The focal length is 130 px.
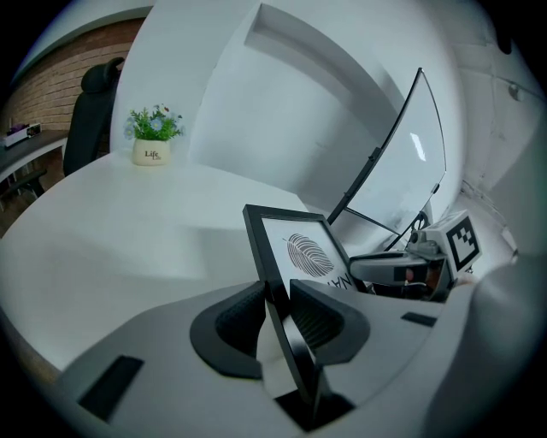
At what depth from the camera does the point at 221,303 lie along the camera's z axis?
66 mm

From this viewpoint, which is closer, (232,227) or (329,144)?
(232,227)

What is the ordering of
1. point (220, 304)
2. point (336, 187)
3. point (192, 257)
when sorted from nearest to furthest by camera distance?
1. point (220, 304)
2. point (192, 257)
3. point (336, 187)

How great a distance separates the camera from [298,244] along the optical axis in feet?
0.52

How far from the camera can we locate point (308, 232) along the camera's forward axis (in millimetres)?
181

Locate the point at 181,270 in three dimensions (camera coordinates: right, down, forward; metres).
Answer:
(-0.128, 0.072, 0.146)

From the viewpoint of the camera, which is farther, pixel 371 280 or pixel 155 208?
pixel 155 208

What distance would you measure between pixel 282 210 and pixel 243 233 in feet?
0.41

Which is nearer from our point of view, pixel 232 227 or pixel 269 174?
pixel 232 227

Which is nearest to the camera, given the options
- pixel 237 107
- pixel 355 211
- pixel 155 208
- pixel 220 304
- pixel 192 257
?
pixel 220 304

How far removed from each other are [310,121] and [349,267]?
2.383 ft

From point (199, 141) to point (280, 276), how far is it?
68.3 cm

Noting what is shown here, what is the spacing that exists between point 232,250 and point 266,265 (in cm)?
11.6

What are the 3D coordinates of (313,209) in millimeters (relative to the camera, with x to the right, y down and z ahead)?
(289, -68, 962)

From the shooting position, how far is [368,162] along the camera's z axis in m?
0.48

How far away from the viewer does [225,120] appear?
1.636ft

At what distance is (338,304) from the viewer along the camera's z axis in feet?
0.20

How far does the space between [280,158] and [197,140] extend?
1.432 feet

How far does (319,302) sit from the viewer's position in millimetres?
70

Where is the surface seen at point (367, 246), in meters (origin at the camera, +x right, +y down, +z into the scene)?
(1.302, 0.410, 1.589)

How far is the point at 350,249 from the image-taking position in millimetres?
1494

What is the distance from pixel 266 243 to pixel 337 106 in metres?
0.85

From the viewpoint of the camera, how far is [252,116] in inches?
20.45
